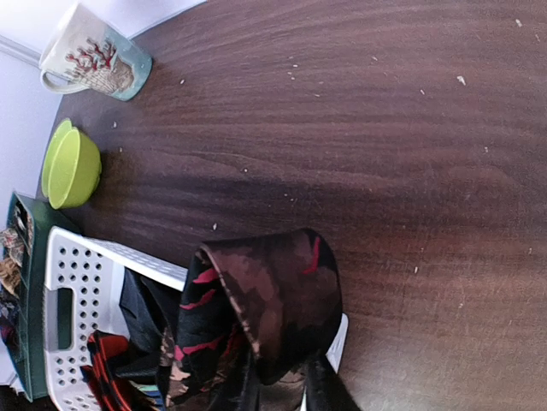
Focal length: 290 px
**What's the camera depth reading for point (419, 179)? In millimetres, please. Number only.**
171

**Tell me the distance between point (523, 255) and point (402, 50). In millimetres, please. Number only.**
170

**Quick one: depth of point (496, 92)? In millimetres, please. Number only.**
152

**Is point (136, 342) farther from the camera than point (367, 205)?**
Yes.

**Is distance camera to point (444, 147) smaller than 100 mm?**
No.

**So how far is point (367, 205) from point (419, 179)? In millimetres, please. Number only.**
38

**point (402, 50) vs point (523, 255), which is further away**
point (402, 50)

